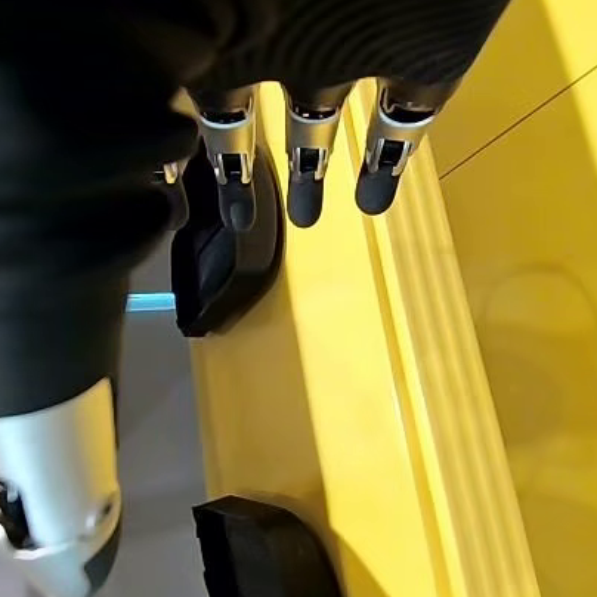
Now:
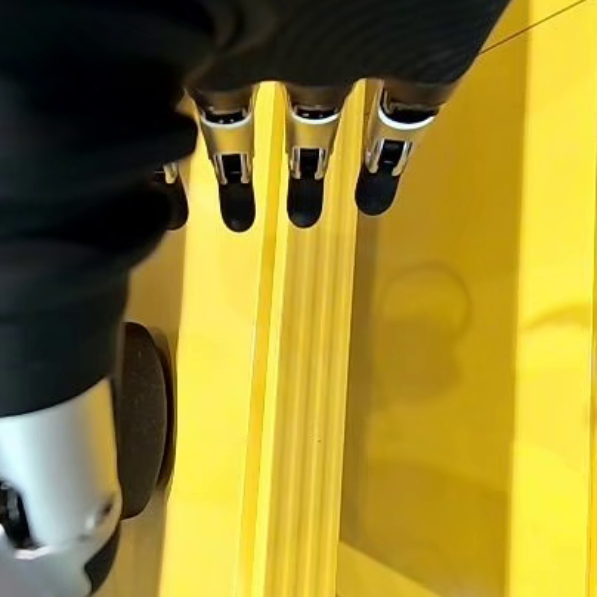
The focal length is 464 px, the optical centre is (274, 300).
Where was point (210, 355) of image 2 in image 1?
[365, 538]
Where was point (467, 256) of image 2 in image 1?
[580, 321]
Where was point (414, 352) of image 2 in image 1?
[552, 429]
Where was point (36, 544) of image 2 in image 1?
on the gripper
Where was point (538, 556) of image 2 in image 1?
out of view
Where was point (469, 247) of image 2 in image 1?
[579, 311]
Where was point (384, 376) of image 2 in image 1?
[525, 457]
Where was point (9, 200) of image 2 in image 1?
on the gripper
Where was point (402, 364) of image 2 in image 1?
[542, 443]
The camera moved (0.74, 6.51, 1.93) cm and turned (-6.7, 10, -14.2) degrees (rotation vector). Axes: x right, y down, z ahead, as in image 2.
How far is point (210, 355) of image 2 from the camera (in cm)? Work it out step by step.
In image 1: (365, 538)
Lens distortion: small
Without the rotation = (365, 538) rotated by (6.7, -10, 14.2) degrees = (230, 476)
Disparity in y = 476 − 355 = 121 px
Pixels from centre = 476 − 300 = 176 px
Depth = (focal length × move down − pixels from centre × move ahead) / disparity = (464 × 6.51 − 176 × 1.93) / 121 = (3020.64 − 339.68) / 121 = 2680.96 / 121 = 22.2 cm
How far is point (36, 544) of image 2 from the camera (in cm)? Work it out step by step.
In image 1: it moves with the camera, so can't triangulate
Estimated depth ≈ 6.9 cm
